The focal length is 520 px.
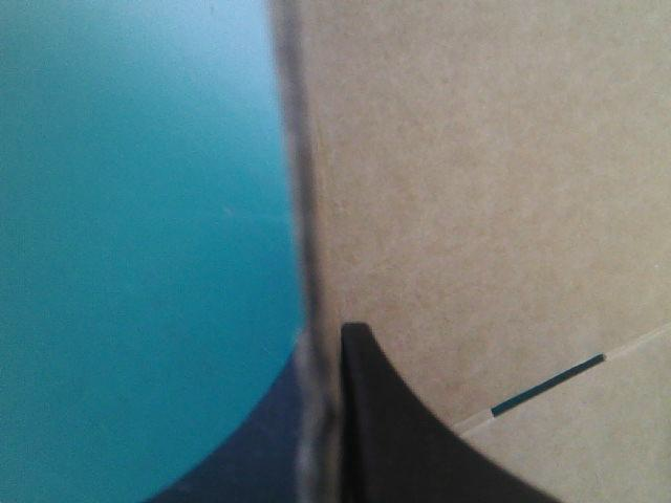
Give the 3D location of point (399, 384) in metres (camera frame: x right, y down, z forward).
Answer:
(0.012, 0.027, 0.089)

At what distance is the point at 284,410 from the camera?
82 millimetres

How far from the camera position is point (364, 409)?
0.266ft

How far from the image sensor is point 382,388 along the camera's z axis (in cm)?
8.7

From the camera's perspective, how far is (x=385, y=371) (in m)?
0.09

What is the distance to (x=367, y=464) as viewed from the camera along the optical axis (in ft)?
0.22

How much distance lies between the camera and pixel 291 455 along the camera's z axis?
7.1cm

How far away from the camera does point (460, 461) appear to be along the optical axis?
0.216 ft

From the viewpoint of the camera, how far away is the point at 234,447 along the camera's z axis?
0.07m

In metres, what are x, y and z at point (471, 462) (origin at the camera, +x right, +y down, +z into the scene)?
(0.018, 0.030, 0.066)

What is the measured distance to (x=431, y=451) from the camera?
0.07 meters
